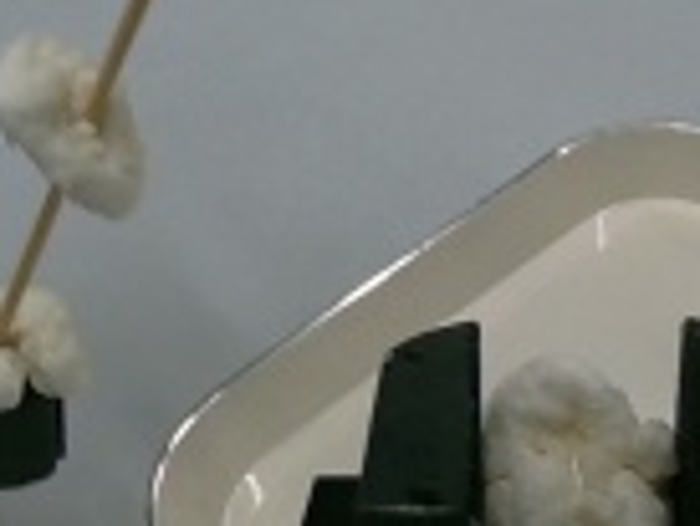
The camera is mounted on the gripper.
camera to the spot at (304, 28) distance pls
Roughly 38.7 cm.
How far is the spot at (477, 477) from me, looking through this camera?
Roughly 8.1 cm.
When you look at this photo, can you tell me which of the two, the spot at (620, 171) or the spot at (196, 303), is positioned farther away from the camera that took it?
The spot at (196, 303).
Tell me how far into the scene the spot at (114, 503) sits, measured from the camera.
Roughly 26.0 cm.
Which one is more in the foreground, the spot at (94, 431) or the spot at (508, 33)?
The spot at (94, 431).
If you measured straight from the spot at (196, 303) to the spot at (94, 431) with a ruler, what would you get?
Roughly 4.3 cm.
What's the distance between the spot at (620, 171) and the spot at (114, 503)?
Roughly 14.1 cm.
